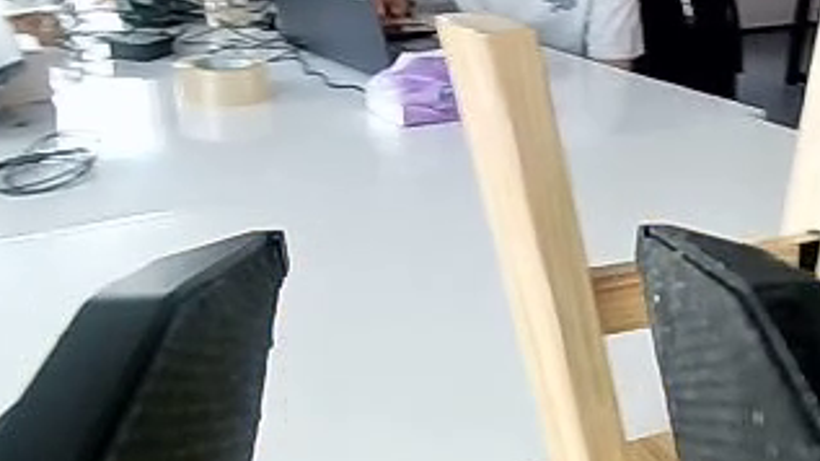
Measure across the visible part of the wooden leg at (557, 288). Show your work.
Physical size ≈ 2.9 cm
Edges: (510, 301), (591, 280)
Size in pixels = √((591 - 510)² + (301 - 280)²) = 84 px
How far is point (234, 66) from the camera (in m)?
0.997
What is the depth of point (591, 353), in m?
0.268
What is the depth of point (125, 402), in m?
0.061
